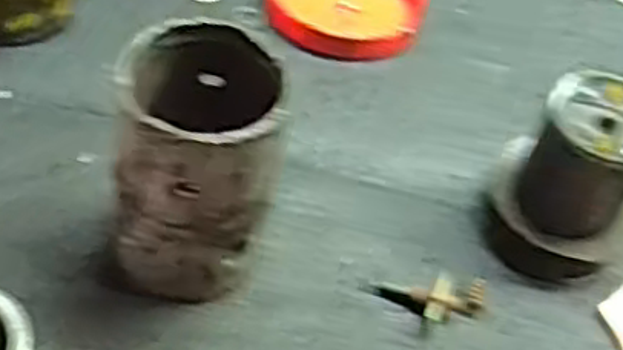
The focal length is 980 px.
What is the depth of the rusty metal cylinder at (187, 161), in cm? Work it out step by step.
Edges: (205, 19), (188, 304)
Actual size ≈ 12.0 cm
Apparent size = √((205 - 188)² + (304 - 19)²) = 286 px
Distance from the camera = focal length × actual size / apparent size = 980 × 12.0 / 286 = 41.1 cm
